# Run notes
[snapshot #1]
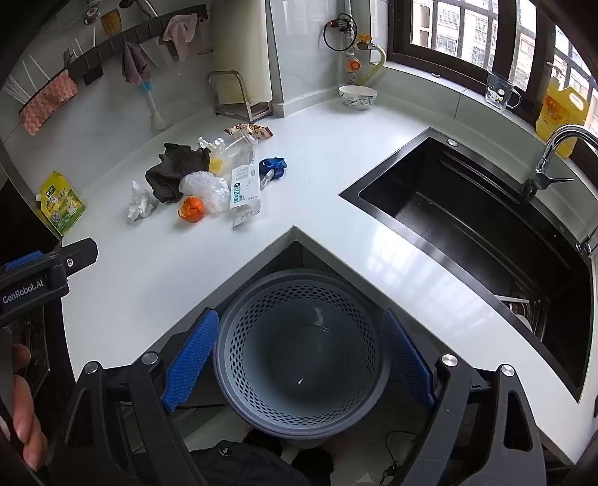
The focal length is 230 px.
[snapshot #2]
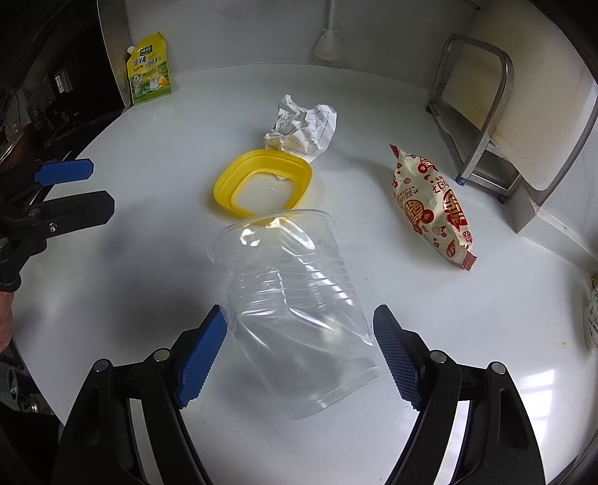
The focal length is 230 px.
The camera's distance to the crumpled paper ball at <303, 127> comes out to 16 cm.
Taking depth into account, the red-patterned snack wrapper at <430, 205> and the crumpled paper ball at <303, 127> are 11 cm apart.
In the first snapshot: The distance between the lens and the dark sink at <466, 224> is 55 cm.
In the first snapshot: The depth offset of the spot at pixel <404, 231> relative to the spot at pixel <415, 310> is 7 cm.
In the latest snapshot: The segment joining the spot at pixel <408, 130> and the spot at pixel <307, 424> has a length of 34 cm.
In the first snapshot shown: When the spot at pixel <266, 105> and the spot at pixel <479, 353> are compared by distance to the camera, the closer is the spot at pixel <479, 353>.
